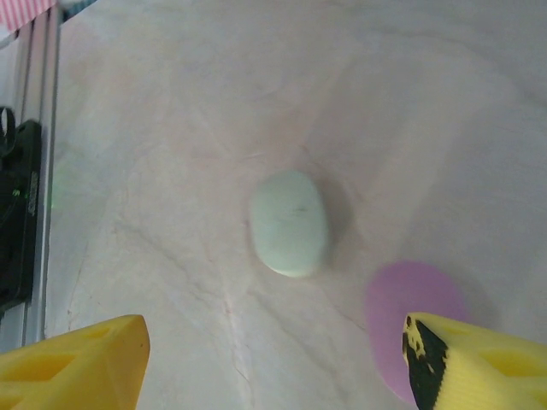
(1) Measure the gap from the fingertips to the pale green case seen at <290, 224>. (Unit: cm) Digits only.
Solution: 8.8
(2) Say whether the arm needs to shift left or right to align with the pink case seen at <406, 291>.
Solution: right
(3) How much further along its pointing direction must the tool tip go to reach the level of the pink case seen at <406, 291>? (Unit: cm) Digits only.
Solution: 4.6
